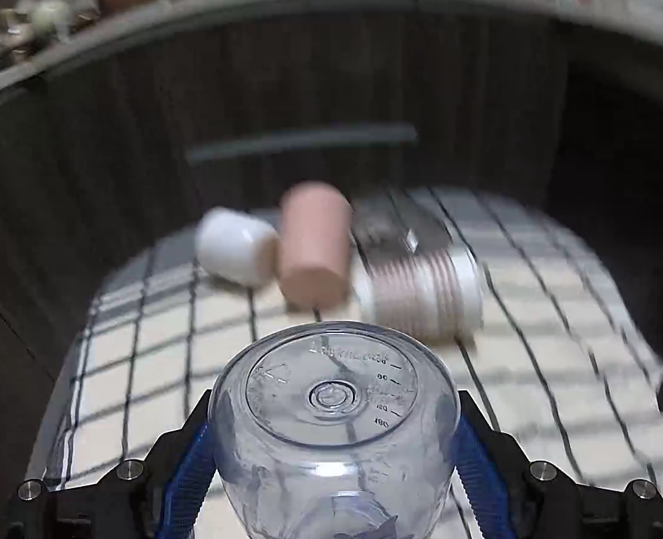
nearest pick (the surface at 554,84, the surface at 627,344) = surface at 627,344
depth reading for the surface at 138,129 (cm) = 82.1
the surface at 133,317 camera range (cm) = 35.2
distance from camera to the surface at 383,237 (cm) = 36.6
the surface at 648,363 range from camera (cm) = 25.3
the surface at 206,14 range from camera (cm) = 66.6
real distance the surface at 133,317 to the surface at 206,14 (cm) = 70.3
